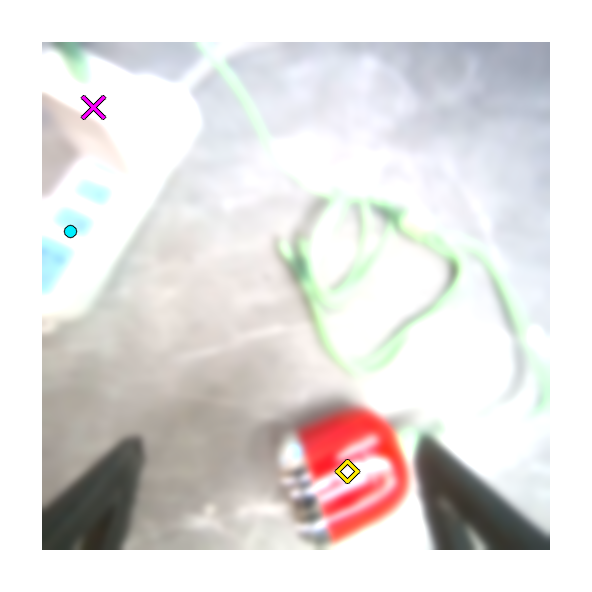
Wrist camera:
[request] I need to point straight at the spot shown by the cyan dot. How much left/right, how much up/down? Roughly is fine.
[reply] 14 cm to the left, 3 cm up
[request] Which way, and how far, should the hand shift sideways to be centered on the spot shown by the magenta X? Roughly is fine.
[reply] 10 cm to the left
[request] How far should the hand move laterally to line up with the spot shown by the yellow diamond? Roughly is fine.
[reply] 4 cm to the right
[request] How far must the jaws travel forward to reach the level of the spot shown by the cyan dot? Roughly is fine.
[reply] 13 cm
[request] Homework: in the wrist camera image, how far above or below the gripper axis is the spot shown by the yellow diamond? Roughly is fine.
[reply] 6 cm down
